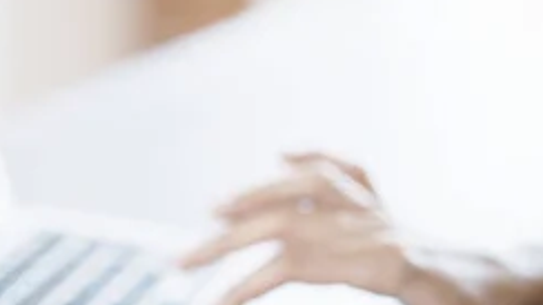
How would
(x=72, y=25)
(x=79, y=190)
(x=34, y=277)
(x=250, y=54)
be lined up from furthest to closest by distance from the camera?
(x=72, y=25)
(x=250, y=54)
(x=79, y=190)
(x=34, y=277)

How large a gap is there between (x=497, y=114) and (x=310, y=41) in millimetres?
233

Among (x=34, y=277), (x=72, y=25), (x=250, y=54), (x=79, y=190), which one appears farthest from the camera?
(x=72, y=25)

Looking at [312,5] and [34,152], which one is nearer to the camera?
[34,152]

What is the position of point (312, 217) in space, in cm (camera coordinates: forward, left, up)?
(104, -3, -4)

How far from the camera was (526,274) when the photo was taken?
101 centimetres

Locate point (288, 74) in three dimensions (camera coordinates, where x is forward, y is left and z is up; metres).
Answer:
(1.50, -0.01, 0.07)

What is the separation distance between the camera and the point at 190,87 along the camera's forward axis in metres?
1.47

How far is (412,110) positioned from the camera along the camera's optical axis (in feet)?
4.69

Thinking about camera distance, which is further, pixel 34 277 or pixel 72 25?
pixel 72 25

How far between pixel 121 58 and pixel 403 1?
1973 mm

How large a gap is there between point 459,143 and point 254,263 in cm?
32

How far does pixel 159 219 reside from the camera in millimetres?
1178

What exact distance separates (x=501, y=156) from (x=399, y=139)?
84 millimetres

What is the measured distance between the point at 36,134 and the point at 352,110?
28 cm

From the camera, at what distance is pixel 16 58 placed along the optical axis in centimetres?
332

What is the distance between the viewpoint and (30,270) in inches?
40.6

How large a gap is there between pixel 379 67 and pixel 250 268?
0.50 m

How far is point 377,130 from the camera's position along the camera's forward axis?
1373 mm

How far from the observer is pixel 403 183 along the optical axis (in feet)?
4.12

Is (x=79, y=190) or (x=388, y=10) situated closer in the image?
(x=79, y=190)

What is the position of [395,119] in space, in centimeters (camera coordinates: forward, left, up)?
(140, -10, 3)

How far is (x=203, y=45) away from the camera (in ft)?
5.19
